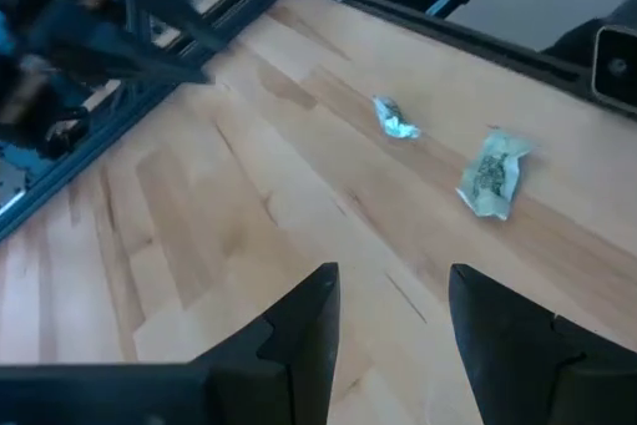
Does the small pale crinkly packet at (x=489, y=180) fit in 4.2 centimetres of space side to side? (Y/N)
Y

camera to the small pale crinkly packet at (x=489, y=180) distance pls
22.1 centimetres

